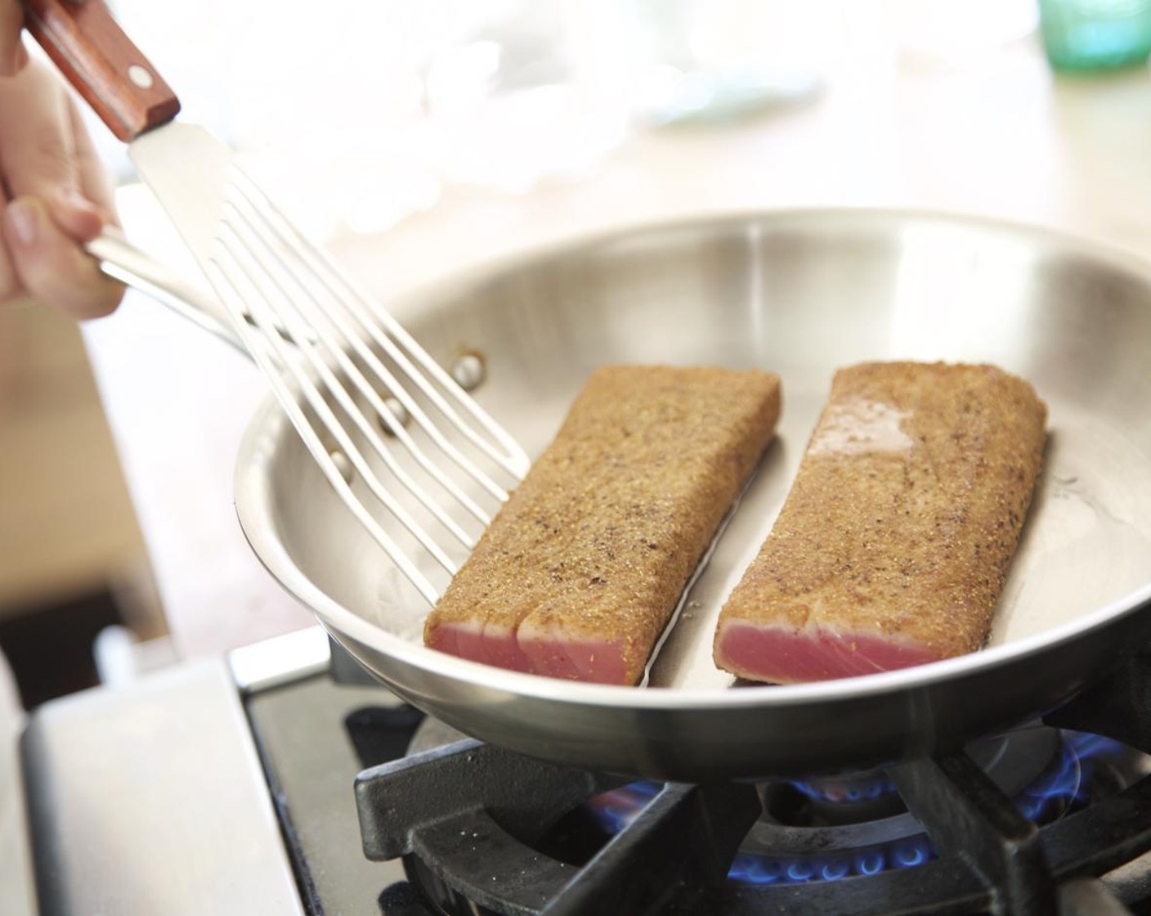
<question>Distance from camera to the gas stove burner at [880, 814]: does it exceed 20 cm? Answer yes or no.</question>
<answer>Yes.</answer>
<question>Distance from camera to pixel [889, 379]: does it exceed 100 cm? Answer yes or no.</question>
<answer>No.</answer>
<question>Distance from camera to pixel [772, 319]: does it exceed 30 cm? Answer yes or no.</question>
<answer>Yes.</answer>
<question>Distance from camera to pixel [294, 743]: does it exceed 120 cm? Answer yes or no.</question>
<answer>No.</answer>
